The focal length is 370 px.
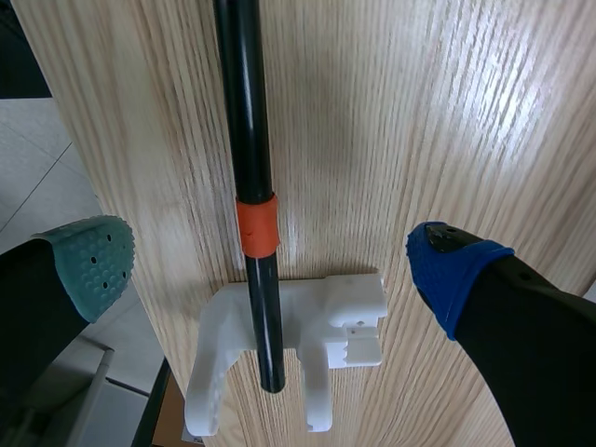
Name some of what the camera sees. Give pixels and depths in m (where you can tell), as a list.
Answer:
- black charging rod (243,140): 0.101 m
- white holder (318,382): 0.139 m
- orange band (256,229)

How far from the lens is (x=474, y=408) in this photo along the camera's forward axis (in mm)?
261

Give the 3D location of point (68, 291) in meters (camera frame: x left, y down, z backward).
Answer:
(0.058, 0.017, -0.088)

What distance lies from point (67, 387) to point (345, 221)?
2.01 meters

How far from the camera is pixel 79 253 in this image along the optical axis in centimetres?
9.2

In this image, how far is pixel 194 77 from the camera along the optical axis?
0.12 meters

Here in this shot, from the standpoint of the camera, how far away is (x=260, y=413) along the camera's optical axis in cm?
26.0

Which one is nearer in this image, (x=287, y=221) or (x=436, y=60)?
(x=436, y=60)

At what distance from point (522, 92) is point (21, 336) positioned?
0.511 feet

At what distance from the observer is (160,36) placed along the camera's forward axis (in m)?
0.11

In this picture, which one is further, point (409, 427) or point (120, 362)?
point (120, 362)

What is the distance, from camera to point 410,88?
4.67 inches

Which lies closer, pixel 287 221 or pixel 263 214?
pixel 263 214

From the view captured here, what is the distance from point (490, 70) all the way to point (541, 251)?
3.72 inches

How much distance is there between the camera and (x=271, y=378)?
6.21 inches

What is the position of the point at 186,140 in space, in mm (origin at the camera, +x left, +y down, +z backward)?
(41, -29, -128)

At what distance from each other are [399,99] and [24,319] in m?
0.12

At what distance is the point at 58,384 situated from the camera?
64.24 inches
